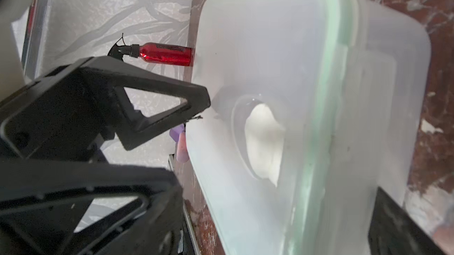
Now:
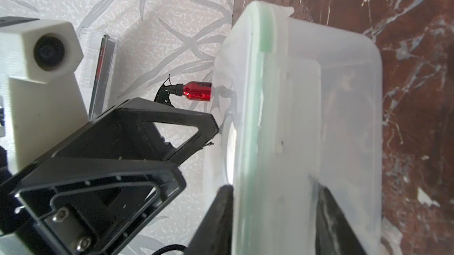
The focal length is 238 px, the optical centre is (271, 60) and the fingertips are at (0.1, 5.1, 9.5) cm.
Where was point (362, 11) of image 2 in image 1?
out of view
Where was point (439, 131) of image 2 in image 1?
[447, 70]
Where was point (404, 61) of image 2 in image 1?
[416, 12]
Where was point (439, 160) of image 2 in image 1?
[445, 94]
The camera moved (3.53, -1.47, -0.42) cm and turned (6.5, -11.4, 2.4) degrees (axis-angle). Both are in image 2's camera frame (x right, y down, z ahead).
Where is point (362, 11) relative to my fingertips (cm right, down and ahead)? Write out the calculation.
Match in image 1: out of view, so can't triangulate
Depth: about 15.0 cm
Right of the camera: about 5.7 cm
Down from the camera: about -2.9 cm
From the fingertips = (right, down, depth) - fingertips = (5.7, -2.9, 15.0) - (0.1, 5.1, 9.5) = (5.6, -8.0, 5.5) cm
Between the fingers? no
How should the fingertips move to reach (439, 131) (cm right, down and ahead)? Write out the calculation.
Match in image 1: (447, 70)
Lens distortion: small
Without the rotation = (447, 70) rotated by (-6.5, 11.4, -2.4) degrees = (538, 92)
Shift in x = 538 - 439 = 99 px
Pixels from centre = 538 - 271 = 267 px
Depth = (focal length * move right - pixels from centre * move ahead) / shift = (238 * 3.53 - 267 * (-0.42)) / 99 = (840.14 - (-112.14)) / 99 = 952.28 / 99 = 9.6 cm
Right of the camera: about 6.8 cm
Down from the camera: about 2.7 cm
From the fingertips = (right, down, depth) - fingertips = (6.8, 2.7, 9.6) - (0.1, 5.1, 9.5) = (6.7, -2.4, 0.1) cm
Between the fingers? no
